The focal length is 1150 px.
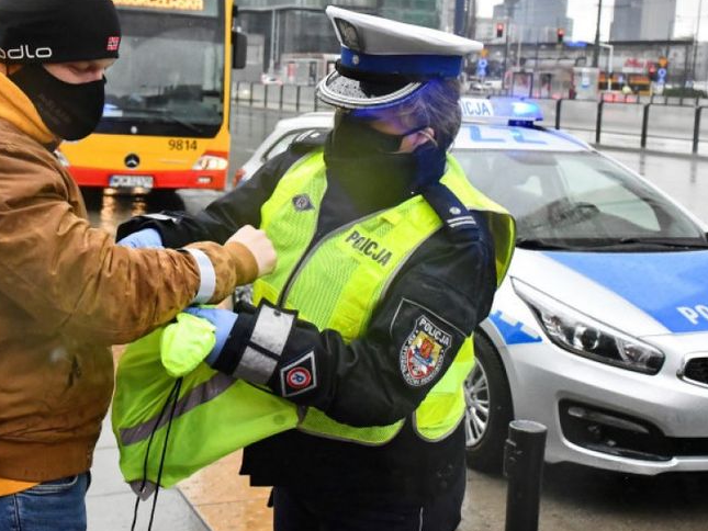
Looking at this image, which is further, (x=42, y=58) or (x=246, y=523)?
(x=246, y=523)

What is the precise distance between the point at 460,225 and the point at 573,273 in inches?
127

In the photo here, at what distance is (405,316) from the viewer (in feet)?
7.13

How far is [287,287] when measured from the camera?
7.79ft

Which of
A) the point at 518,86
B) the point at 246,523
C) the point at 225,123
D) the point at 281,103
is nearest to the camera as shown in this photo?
the point at 246,523

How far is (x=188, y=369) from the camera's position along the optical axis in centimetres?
197

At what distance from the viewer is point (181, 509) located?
4.67 m

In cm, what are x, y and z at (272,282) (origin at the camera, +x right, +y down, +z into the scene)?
(-17, 4, 241)

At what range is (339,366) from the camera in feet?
6.94

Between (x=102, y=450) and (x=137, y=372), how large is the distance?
127 inches

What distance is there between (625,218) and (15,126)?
4.70 metres

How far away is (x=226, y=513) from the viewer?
467 cm

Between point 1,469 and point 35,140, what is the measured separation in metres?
0.61

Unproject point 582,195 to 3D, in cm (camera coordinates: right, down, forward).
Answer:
(123, -38, 638)

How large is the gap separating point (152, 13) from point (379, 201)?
12.6 meters

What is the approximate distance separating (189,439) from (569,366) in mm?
3033

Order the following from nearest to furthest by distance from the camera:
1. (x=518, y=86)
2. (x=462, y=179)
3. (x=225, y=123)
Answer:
(x=462, y=179), (x=225, y=123), (x=518, y=86)

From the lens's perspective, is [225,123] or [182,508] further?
[225,123]

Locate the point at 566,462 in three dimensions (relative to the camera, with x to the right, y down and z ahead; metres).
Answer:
(0.99, 0.92, 5.53)

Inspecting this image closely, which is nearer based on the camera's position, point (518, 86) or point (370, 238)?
point (370, 238)

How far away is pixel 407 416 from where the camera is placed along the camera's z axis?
92.8 inches

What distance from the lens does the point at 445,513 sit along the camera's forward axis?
8.30 feet

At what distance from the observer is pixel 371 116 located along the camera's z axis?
2.37 metres
